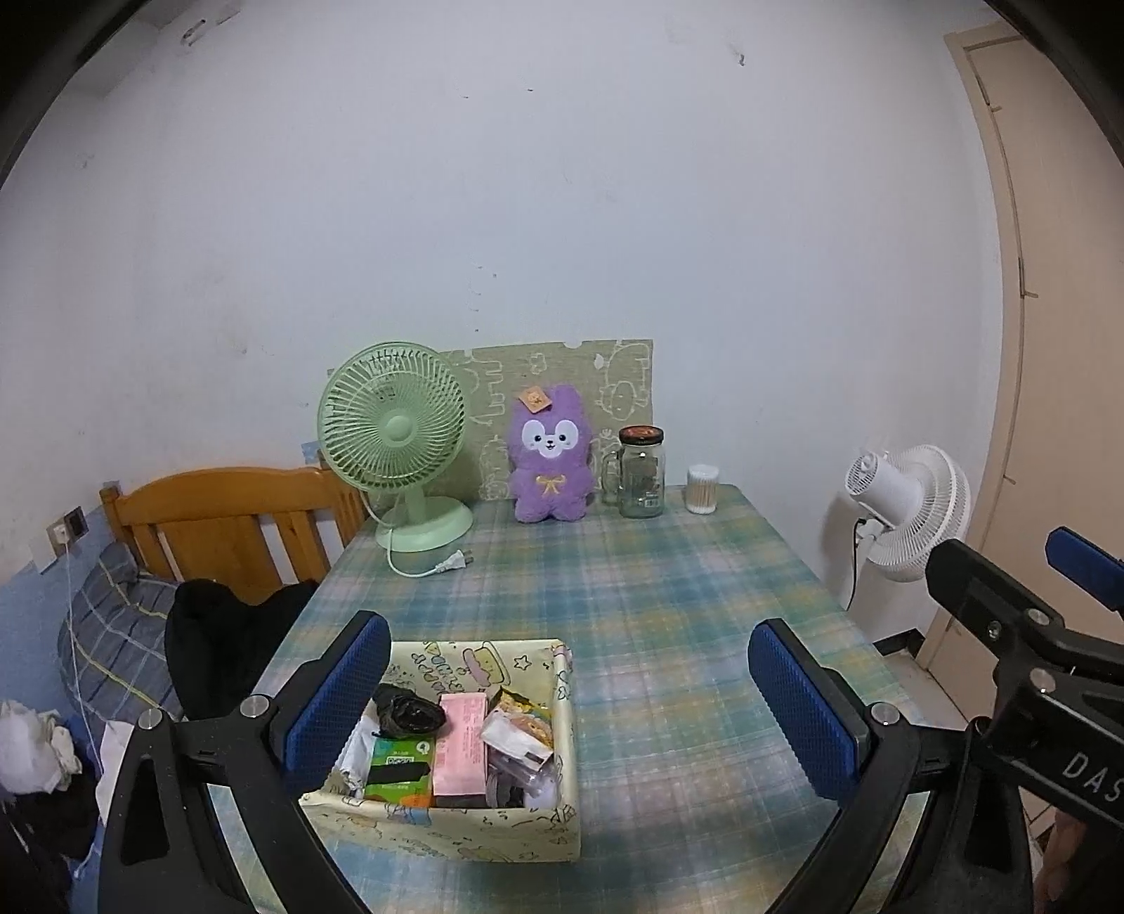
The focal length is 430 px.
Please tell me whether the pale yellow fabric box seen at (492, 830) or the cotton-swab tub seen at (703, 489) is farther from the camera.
cotton-swab tub

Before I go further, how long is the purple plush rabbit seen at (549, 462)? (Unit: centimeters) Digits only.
22.2

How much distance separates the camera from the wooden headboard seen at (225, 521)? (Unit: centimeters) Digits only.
76.7

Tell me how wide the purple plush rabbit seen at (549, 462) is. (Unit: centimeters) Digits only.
13.0

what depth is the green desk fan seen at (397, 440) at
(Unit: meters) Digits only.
0.541

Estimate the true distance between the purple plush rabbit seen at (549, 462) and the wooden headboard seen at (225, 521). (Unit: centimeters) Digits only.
76.9

